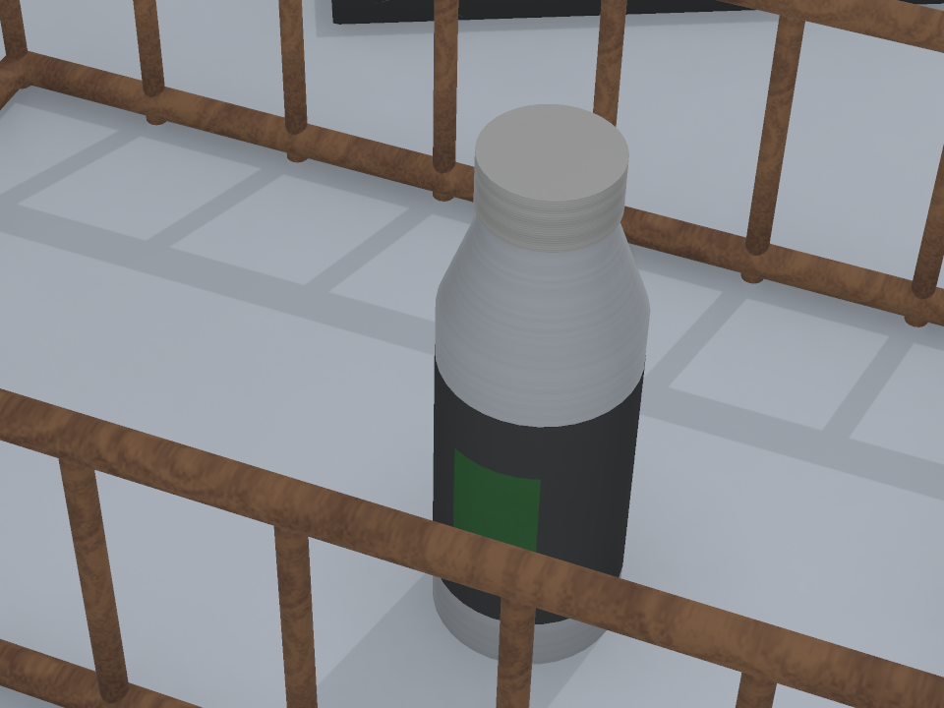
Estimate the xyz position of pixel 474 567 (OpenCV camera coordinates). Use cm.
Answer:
(0.0, 3.9, 37.7)

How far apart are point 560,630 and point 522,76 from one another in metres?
0.225

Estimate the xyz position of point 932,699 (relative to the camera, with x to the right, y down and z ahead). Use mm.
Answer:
(79, 59, 356)

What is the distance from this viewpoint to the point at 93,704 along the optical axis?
1.505 ft

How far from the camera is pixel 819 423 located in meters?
0.538

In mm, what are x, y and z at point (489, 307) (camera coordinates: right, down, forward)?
(3, -9, 413)

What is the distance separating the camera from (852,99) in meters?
0.637

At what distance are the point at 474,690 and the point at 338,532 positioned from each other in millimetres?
104

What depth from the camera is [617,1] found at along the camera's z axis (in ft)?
1.738

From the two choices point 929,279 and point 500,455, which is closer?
point 500,455

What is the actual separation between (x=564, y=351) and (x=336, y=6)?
270mm

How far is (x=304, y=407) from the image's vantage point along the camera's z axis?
53.8 cm

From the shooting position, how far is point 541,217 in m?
0.395

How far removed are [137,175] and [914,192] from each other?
0.227m

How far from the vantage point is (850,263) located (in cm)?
58.3

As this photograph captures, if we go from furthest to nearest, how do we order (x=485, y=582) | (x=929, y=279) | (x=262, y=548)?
(x=929, y=279) → (x=262, y=548) → (x=485, y=582)

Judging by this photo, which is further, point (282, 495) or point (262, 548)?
point (262, 548)

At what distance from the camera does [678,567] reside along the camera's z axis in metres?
0.502

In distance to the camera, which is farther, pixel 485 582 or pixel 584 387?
pixel 584 387

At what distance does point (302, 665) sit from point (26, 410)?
76mm

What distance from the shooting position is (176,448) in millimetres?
394

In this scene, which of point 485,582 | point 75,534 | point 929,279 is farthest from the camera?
point 929,279

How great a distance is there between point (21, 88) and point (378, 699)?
0.254 m
